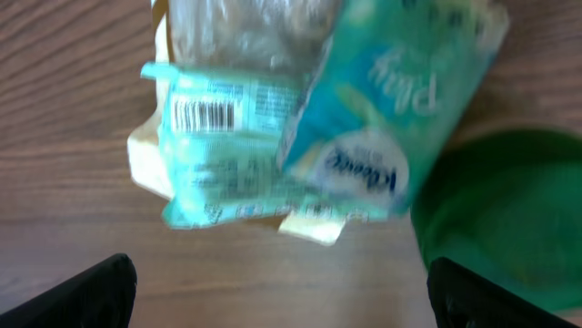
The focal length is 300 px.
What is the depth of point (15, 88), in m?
0.215
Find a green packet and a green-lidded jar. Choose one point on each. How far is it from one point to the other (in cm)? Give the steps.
Green packet: pixel (229, 106), depth ≈ 12.1 cm
Green-lidded jar: pixel (497, 205), depth ≈ 9.1 cm
Gap across the image ≈ 9.6 cm
Depth gap = 12.1 - 9.1 = 3.0 cm
Total distance = sqrt(gap across the image^2 + depth gap^2) = sqrt(9.6^2 + 3.0^2) = 10.1 cm
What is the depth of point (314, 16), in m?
0.150
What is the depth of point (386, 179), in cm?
10.5
